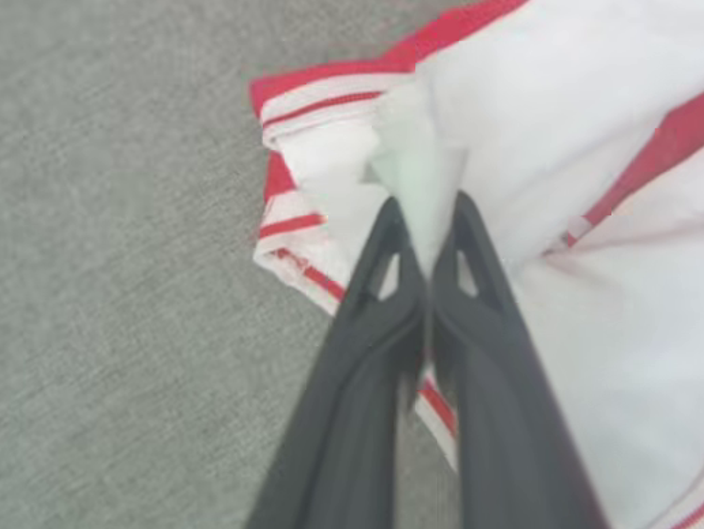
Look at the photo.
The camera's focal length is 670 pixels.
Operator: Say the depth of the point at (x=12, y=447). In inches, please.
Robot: approximately 8.4 in
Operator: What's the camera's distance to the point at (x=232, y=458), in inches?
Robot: approximately 8.0 in
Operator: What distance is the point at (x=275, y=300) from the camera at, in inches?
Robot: approximately 8.1 in
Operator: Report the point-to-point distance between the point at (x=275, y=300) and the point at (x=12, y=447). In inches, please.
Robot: approximately 3.3 in
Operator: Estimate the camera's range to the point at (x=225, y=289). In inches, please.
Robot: approximately 8.2 in
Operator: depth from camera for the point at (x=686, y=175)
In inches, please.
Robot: approximately 7.0 in
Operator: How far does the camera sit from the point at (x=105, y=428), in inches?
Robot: approximately 8.3 in
